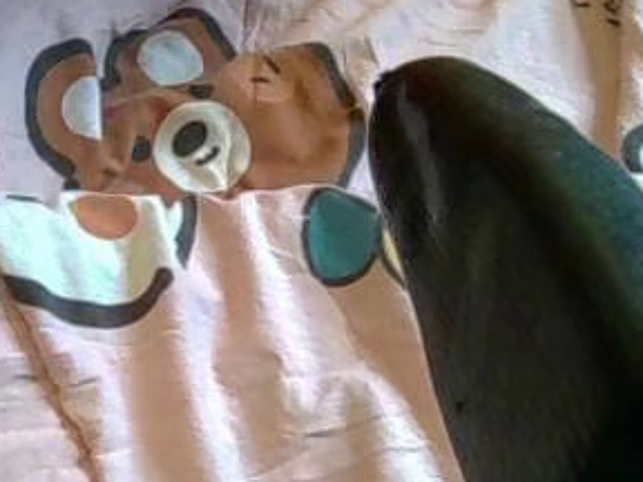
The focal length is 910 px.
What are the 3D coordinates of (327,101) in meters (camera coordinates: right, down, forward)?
(0.001, -0.076, 0.490)

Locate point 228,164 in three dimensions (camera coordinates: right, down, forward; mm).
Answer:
(-49, -40, 458)

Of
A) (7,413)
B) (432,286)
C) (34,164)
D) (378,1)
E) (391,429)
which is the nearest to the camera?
(432,286)

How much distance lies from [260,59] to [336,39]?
0.05m

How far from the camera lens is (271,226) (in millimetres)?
410

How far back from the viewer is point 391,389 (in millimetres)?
367

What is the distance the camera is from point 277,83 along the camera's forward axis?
49.6 cm

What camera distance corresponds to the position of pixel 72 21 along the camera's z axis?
1.599 feet

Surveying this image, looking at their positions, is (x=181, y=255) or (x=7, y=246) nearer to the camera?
(x=7, y=246)

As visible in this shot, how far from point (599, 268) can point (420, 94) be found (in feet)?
0.11

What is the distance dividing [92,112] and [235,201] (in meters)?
0.10

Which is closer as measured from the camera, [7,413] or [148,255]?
[7,413]

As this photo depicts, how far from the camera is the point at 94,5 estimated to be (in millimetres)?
512

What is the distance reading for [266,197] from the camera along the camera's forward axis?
422mm

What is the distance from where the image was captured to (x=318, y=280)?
39.6 centimetres

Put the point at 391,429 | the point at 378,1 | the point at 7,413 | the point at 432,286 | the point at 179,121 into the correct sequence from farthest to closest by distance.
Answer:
the point at 378,1, the point at 179,121, the point at 391,429, the point at 7,413, the point at 432,286

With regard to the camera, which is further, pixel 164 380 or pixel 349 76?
pixel 349 76

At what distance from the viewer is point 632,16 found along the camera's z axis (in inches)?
22.87

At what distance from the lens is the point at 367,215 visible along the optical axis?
41.5 centimetres

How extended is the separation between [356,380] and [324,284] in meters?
0.05

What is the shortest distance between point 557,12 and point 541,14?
0.01 meters

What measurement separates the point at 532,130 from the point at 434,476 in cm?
28.6

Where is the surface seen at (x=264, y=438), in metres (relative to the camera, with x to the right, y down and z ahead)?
(-0.024, 0.077, 0.348)
